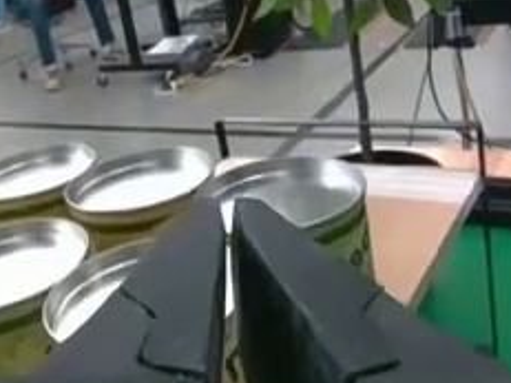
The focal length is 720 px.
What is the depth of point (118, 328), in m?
0.066
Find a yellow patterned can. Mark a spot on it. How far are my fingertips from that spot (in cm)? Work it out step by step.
Where the fingertips would meet: at (227, 229), depth ≈ 11.0 cm
Yellow patterned can: at (133, 193), depth ≈ 30.8 cm
Ahead = object depth − fingertip depth = 30.8 − 11.0 = 19.8 cm
Right of the fingertips ≈ -2.2 cm
Down from the fingertips ≈ 1.9 cm
Distance = √(ahead² + right² + down²) = √(19.8² + (-2.2)² + 1.9²) = 20.0 cm
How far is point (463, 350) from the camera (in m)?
0.062
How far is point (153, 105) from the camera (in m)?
3.940
